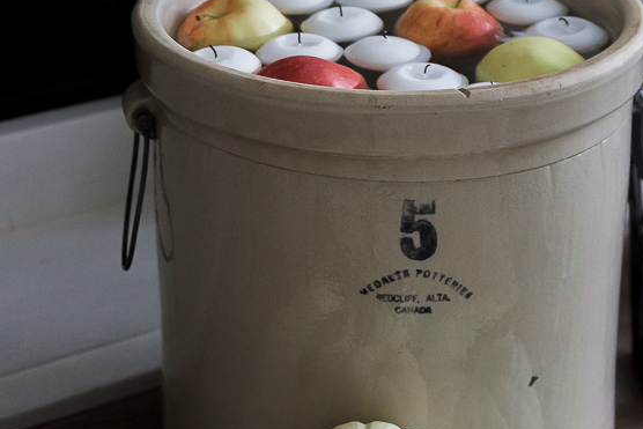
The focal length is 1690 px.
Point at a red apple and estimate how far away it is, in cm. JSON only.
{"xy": [231, 23], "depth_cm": 109.0}
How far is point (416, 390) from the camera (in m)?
1.021
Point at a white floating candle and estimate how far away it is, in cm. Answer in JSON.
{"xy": [420, 78], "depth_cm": 102.6}
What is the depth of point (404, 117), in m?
0.949
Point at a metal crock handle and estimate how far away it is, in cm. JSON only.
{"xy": [143, 132], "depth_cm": 108.0}
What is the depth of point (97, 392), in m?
1.264
